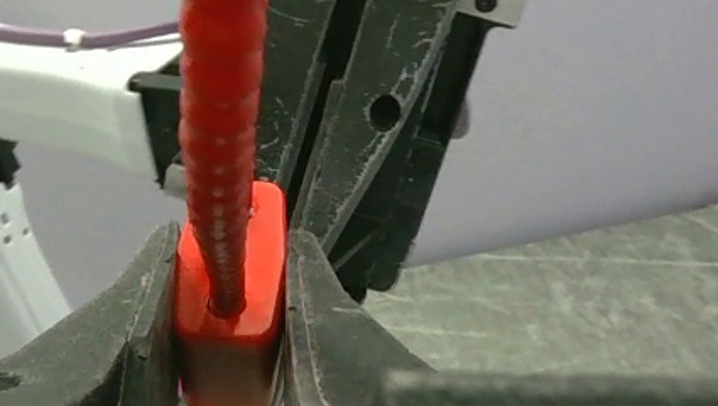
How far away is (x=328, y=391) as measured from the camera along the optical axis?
73 millimetres

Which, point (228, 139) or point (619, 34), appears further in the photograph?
point (619, 34)

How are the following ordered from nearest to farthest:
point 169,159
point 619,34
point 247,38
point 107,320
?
point 247,38, point 107,320, point 169,159, point 619,34

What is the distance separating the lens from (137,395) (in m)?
0.09

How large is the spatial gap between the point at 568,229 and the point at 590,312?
15.8 centimetres

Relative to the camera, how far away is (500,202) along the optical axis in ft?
2.88

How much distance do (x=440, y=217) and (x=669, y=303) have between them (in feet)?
0.82

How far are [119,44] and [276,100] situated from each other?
8.43 inches

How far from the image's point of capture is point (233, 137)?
0.08m

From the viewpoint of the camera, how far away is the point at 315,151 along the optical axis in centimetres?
17.9

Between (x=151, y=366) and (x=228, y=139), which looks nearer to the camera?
(x=228, y=139)

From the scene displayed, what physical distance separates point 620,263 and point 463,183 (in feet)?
0.60

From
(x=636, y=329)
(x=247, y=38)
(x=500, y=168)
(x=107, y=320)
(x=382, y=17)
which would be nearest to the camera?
(x=247, y=38)

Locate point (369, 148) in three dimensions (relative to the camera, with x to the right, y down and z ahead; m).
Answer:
(0.002, -0.013, 0.177)

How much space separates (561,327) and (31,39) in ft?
1.89

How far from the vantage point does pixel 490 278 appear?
2.753 feet

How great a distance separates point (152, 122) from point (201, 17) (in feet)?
0.89

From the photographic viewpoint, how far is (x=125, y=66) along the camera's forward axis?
1.098 feet

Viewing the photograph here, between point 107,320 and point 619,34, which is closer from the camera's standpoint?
point 107,320

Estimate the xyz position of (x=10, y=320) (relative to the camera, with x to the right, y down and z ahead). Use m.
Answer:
(-0.247, 0.084, 0.499)

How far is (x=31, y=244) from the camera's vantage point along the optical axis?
0.50 metres

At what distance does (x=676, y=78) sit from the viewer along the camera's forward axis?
0.82 metres

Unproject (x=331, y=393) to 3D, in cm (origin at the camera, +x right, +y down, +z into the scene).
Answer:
(-0.3, 1.8, 7.2)
